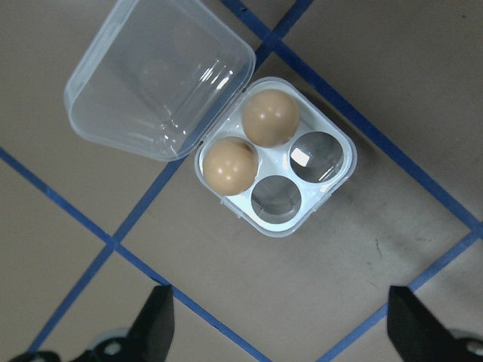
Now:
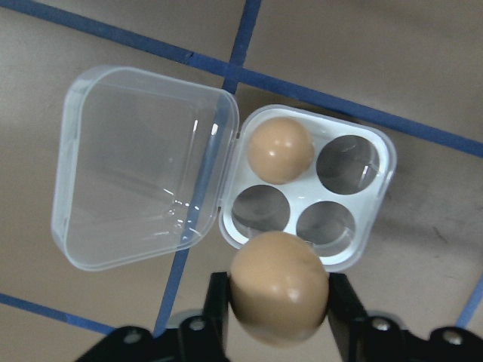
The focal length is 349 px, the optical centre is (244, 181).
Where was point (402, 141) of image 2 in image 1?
[380, 160]
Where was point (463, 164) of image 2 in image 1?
[420, 198]
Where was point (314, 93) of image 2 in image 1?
[328, 89]
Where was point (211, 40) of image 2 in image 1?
[264, 7]
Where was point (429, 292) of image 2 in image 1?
[349, 290]
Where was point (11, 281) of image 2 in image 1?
[12, 140]
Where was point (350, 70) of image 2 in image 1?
[365, 82]
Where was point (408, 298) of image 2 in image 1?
[332, 287]
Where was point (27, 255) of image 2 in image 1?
[35, 123]
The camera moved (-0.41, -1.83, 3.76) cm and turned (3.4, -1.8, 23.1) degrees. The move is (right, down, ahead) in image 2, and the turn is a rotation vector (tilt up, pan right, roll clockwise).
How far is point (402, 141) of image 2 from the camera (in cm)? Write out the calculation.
Match in image 1: (380, 160)
Lens distortion: small
Corrected for the turn = (380, 160) rotated by (-3.4, 1.8, -23.1) degrees = (376, 126)
Disparity in x = 376 - 402 = -26 px
Pixels from centre = 376 - 244 = 132 px
Depth = (focal length × move right - pixels from centre × move ahead) / disparity = (349 × (-0.41) - 132 × 3.76) / (-26) = (-143.09 - 496.32) / (-26) = -639.41 / (-26) = 24.6 cm
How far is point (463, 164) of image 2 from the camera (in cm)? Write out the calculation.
Match in image 1: (420, 198)
Lens distortion: small
Corrected for the turn = (420, 198) rotated by (-3.4, 1.8, -23.1) degrees = (430, 145)
Disparity in x = 430 - 463 = -33 px
Pixels from centre = 430 - 244 = 186 px
Depth = (focal length × move right - pixels from centre × move ahead) / disparity = (349 × (-0.41) - 186 × 3.76) / (-33) = (-143.09 - 699.36) / (-33) = -842.45 / (-33) = 25.5 cm
